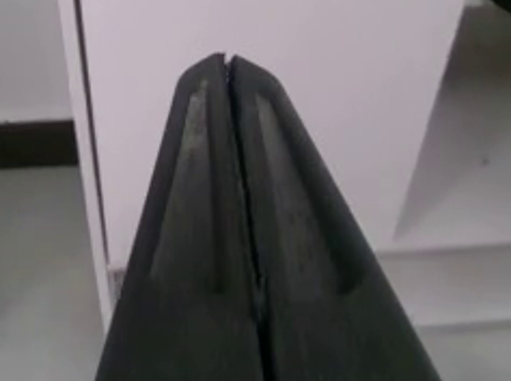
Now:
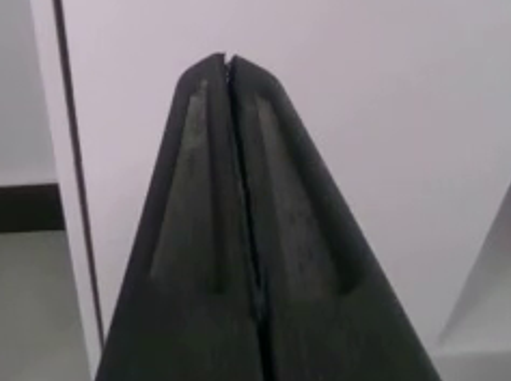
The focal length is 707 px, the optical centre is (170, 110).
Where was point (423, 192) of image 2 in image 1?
[373, 85]
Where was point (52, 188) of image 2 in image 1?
[65, 129]
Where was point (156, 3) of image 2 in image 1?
out of view
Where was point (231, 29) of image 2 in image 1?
out of view
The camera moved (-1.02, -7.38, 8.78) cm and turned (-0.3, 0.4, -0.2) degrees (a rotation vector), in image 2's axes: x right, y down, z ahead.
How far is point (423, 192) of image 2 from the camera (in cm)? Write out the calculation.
In image 1: (373, 85)
Lens distortion: small
With the camera's turn undone = (373, 85) rotated by (0.3, -0.4, 0.2) degrees = (368, 82)
Parallax in y = 82 - 192 = -110 px
Pixels from centre = 82 - 110 = -28 px
Depth = (focal length * move down - pixels from centre * move ahead) / parallax = (707 * (-7.38) - (-28) * 8.78) / (-110) = (-5217.66 - (-245.84)) / (-110) = -4971.82 / (-110) = 45.2 cm
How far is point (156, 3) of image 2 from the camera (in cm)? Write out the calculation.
In image 1: out of view, so can't triangulate
Depth ~ 35.4 cm
